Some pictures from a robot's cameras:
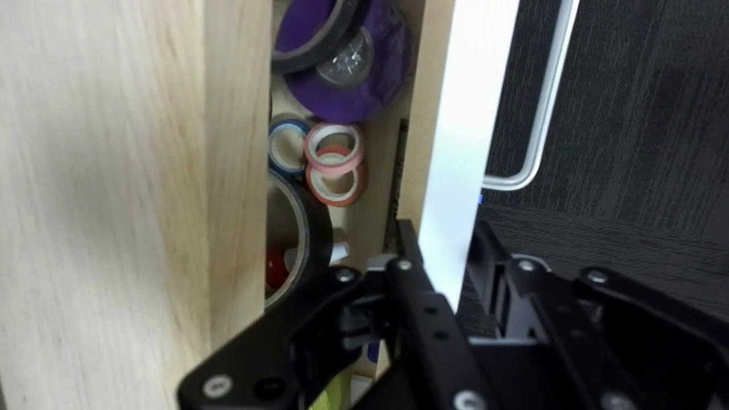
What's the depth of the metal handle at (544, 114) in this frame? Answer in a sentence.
The picture puts the metal handle at (544, 114) at a depth of 19.1 centimetres.
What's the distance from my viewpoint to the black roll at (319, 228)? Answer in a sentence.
The distance from the camera to the black roll at (319, 228) is 23.4 centimetres.
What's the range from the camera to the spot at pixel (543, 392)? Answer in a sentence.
In this image, the depth of the spot at pixel (543, 392) is roughly 8.3 centimetres.
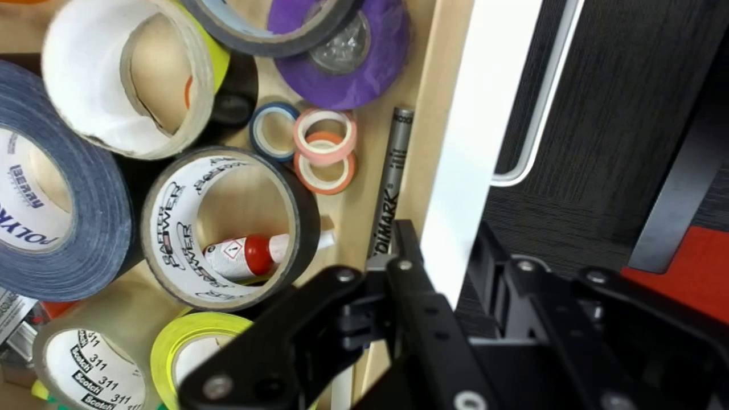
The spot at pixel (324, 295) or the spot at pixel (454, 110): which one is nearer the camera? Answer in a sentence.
Of the two, the spot at pixel (324, 295) and the spot at pixel (454, 110), the one nearest the camera is the spot at pixel (324, 295).
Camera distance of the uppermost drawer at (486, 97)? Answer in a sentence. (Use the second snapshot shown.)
The uppermost drawer at (486, 97) appears at a camera distance of 13.7 centimetres.
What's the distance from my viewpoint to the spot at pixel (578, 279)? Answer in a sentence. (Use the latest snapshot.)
The camera's distance to the spot at pixel (578, 279) comes out to 12.2 centimetres.
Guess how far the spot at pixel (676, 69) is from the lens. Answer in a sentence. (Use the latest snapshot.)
Measured from the camera, the spot at pixel (676, 69) is 82.0 centimetres away.
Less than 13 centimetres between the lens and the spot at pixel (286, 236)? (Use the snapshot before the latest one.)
no
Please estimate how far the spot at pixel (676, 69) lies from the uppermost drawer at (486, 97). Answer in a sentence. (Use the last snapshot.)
The distance of the spot at pixel (676, 69) from the uppermost drawer at (486, 97) is about 91.8 centimetres.
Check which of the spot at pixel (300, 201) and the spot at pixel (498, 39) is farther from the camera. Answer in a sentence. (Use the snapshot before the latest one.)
Of the pair the spot at pixel (300, 201) and the spot at pixel (498, 39), the one farther out is the spot at pixel (300, 201).
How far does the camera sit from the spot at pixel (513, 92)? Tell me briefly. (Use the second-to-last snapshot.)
The depth of the spot at pixel (513, 92) is 89.0 centimetres.
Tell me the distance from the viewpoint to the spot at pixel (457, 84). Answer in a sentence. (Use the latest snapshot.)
Seen from the camera, the spot at pixel (457, 84) lies at a depth of 13.5 centimetres.
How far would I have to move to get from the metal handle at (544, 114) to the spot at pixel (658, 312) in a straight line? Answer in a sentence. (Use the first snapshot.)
In the real scene, the metal handle at (544, 114) and the spot at pixel (658, 312) are separated by 11.1 centimetres, point to point.
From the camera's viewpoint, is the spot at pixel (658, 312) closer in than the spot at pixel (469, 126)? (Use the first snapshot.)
yes
